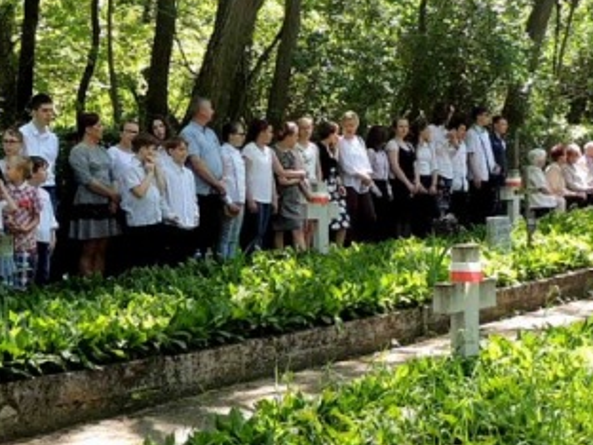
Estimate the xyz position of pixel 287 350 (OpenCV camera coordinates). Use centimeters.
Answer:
(-7, 98, 1049)

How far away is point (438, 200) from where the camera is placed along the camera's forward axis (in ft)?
62.4

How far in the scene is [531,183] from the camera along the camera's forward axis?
20561mm

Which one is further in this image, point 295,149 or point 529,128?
point 529,128

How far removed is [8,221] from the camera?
1183 cm

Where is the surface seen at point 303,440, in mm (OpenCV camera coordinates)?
(29, 1028, 6500)

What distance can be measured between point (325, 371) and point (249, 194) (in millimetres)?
5159

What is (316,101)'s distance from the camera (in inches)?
941

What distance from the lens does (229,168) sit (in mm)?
14680

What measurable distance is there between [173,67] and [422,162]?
1129 cm

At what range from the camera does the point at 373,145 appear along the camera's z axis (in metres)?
17.9

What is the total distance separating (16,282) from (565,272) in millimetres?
6153

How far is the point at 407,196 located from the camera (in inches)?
720

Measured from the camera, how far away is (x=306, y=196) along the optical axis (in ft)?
50.8

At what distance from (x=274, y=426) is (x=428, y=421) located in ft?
2.57

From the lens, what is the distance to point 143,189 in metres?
13.4

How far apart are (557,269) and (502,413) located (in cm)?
824

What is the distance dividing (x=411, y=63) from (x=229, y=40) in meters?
8.62

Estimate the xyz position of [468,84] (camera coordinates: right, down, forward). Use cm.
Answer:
(287, -231, 2372)
